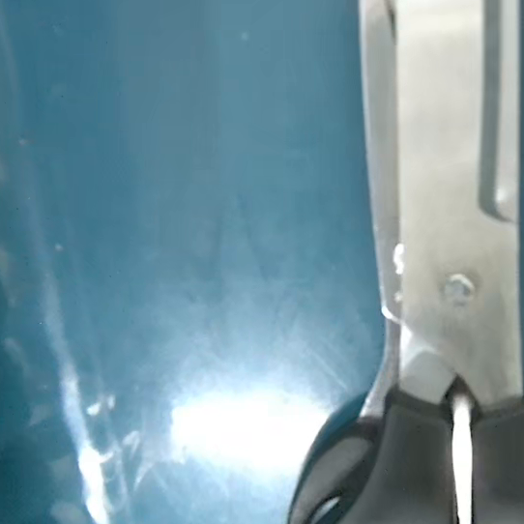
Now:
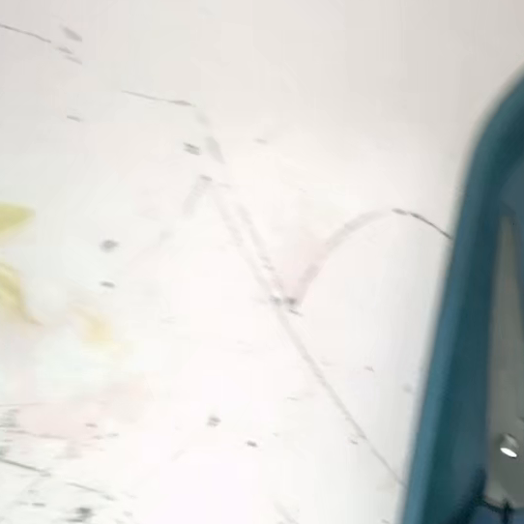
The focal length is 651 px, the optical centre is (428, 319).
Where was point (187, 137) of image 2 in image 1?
out of view
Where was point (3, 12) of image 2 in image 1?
out of view
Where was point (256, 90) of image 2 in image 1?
out of view
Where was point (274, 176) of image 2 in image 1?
out of view
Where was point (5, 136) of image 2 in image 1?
out of view
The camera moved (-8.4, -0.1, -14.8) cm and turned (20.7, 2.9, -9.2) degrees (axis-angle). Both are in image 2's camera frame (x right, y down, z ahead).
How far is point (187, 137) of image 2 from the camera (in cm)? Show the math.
In image 1: out of view, so can't triangulate
Depth ≈ 24.6 cm
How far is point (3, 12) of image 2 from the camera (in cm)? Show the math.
In image 1: out of view, so can't triangulate
Depth ≈ 24.4 cm
